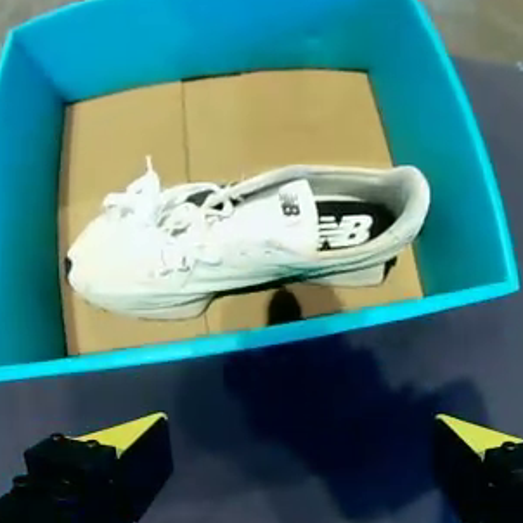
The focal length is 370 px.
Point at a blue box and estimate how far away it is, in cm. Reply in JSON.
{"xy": [253, 19], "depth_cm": 27.3}
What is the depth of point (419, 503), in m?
0.333
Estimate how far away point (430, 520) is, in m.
0.332
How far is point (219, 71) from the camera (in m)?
0.337
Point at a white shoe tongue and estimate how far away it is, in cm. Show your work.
Position in the image: (281, 217)
Edge pixels: (232, 216), (316, 216)
Size in the image = 316 - 232 = 84 px
True size ~ 5.6 cm
Depth = focal length * true size / size in the image = 370 * 5.6 / 84 = 24.7 cm
